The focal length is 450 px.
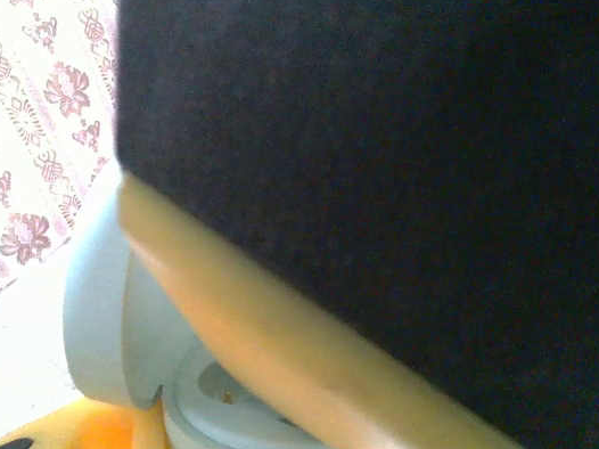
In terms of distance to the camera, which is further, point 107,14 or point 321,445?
point 107,14

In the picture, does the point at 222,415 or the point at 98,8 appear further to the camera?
the point at 98,8

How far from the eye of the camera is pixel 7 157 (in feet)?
1.660

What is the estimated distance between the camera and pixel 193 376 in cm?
6.6

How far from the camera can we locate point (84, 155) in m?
0.595

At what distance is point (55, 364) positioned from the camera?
39.7cm

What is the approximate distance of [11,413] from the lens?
360 mm

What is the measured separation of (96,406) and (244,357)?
43mm

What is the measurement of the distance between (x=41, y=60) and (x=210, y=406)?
595 millimetres

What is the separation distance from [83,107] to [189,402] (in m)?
0.617

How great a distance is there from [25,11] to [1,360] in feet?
1.271

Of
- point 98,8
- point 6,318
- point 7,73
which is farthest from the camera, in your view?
point 98,8

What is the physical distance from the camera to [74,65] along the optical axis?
22.00 inches

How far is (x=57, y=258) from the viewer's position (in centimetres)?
53.1

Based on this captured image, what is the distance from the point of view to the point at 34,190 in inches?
21.34

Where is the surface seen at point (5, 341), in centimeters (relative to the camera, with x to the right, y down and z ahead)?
(-29.6, 11.7, 42.9)

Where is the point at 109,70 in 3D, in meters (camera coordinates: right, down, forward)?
(-0.266, -0.216, 0.606)

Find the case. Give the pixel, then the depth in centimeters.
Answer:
(253, 445), 5.3 centimeters
